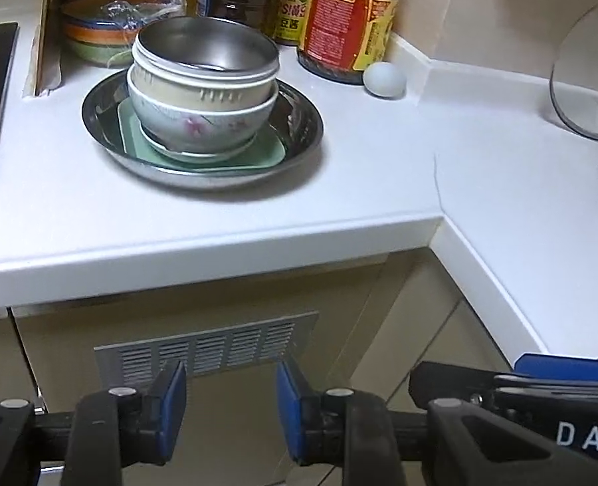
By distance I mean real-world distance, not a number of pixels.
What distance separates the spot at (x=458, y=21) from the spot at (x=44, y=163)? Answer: 514 mm.
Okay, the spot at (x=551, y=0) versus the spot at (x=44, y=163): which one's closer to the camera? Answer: The spot at (x=44, y=163).
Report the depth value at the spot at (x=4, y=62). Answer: 497 mm.
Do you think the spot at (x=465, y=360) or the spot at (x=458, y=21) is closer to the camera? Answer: The spot at (x=465, y=360).
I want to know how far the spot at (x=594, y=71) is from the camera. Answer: 737 mm.
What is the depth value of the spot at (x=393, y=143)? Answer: 527 mm.
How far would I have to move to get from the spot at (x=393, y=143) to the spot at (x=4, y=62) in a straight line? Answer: 470 mm.
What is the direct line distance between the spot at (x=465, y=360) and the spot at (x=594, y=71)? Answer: 628 mm.
